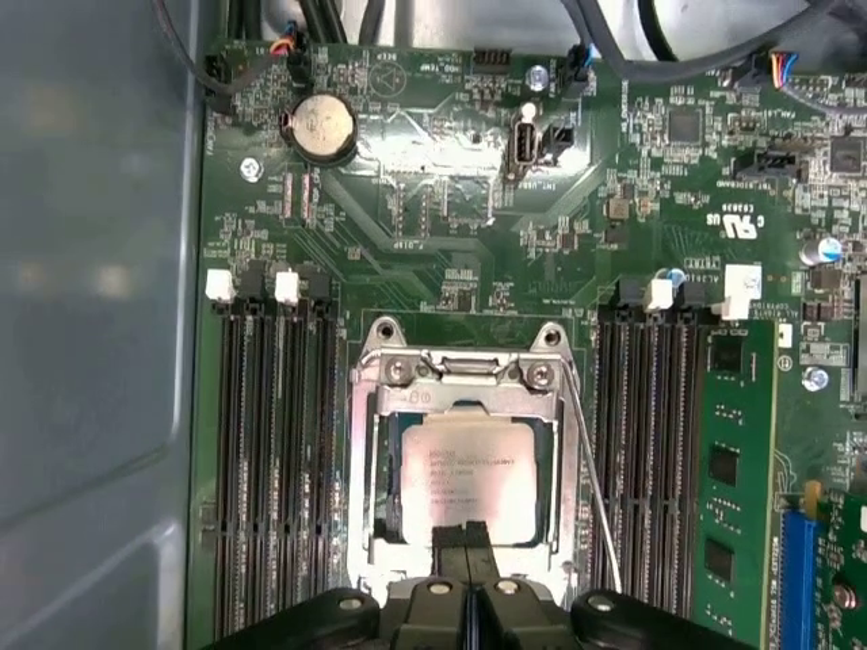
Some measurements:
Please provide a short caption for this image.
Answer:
Robotic gripper above a motherboard processor
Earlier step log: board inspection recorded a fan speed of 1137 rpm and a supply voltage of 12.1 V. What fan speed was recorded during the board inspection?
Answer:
1137 rpm
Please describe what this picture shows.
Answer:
A black robotic gripper is positioned over a processor in its socket on a green computer motherboard, with memory slots on both sides and a coin battery near the top.
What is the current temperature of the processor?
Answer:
The photo cannot show that.
